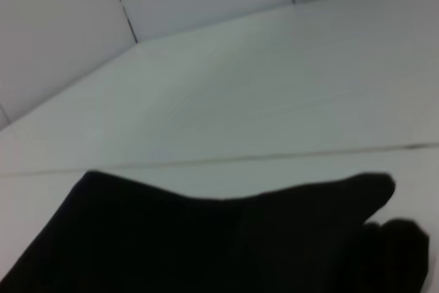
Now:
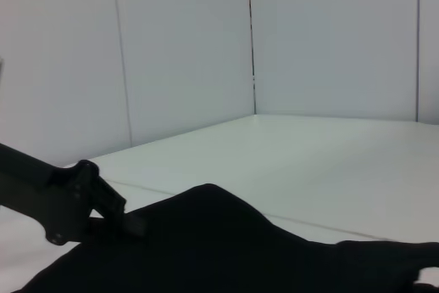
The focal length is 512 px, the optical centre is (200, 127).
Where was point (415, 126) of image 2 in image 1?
[294, 8]
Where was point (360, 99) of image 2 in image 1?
out of view
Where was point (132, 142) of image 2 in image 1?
[8, 116]
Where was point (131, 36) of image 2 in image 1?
out of view
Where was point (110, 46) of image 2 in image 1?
out of view
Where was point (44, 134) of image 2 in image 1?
out of view
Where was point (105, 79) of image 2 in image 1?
out of view
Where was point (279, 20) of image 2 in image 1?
out of view
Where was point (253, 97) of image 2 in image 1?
[129, 24]
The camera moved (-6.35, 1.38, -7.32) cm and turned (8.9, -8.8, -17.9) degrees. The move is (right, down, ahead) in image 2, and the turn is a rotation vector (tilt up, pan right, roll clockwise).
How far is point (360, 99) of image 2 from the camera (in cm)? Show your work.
In image 1: out of view, so can't triangulate
Depth by eye ≈ 111.5 cm
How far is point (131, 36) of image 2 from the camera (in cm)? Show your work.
In image 1: out of view, so can't triangulate
Depth by eye ≈ 101.5 cm
